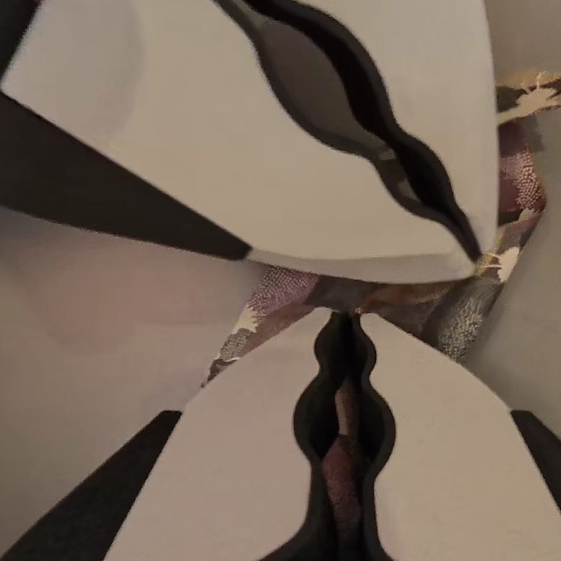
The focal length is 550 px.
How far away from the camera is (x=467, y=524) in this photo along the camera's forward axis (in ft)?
0.220

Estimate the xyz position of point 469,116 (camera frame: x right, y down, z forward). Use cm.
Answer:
(3.5, -2.9, 10.0)

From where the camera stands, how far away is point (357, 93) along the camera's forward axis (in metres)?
0.102

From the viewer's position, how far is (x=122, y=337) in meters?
0.169

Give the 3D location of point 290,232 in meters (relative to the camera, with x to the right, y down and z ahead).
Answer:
(0.002, -0.008, 0.097)

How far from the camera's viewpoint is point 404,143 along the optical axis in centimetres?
10.0

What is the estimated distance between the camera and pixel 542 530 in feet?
0.214

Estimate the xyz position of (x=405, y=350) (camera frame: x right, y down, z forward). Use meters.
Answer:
(0.025, 0.014, 0.107)

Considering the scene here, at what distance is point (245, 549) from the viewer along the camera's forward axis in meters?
0.067

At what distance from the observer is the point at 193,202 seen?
0.091 metres

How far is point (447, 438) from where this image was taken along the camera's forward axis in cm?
8.3

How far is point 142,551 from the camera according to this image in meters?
0.068
